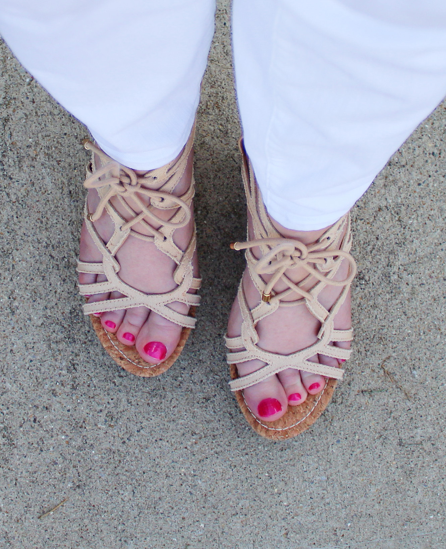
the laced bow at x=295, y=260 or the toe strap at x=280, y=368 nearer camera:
The laced bow
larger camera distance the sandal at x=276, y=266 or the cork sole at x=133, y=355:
The cork sole
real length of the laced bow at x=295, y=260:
3.4 inches
